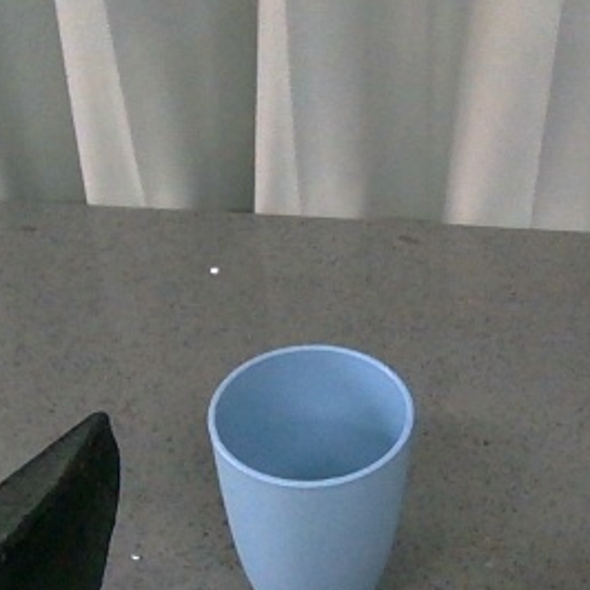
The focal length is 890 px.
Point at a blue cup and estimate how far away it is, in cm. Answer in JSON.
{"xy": [311, 422], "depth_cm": 39.5}
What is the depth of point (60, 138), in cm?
68.3
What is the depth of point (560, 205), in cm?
68.0
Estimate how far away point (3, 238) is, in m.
0.647
